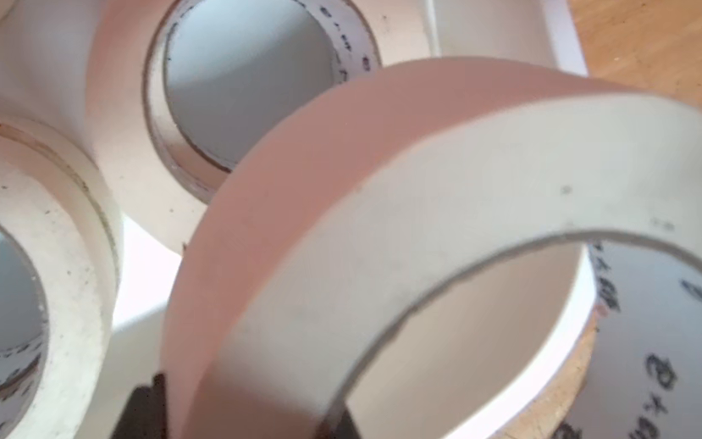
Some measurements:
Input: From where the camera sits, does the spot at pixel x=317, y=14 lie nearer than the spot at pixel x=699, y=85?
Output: yes
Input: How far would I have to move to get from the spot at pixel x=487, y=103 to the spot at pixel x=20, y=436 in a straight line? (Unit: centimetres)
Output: It's about 17.0 cm.
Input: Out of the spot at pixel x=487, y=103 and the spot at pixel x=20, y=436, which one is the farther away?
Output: That would be the spot at pixel x=20, y=436.
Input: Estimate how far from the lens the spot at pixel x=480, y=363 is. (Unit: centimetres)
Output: About 22.0 cm.
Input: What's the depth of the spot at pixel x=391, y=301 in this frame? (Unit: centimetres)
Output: I'd say 8.1 cm.
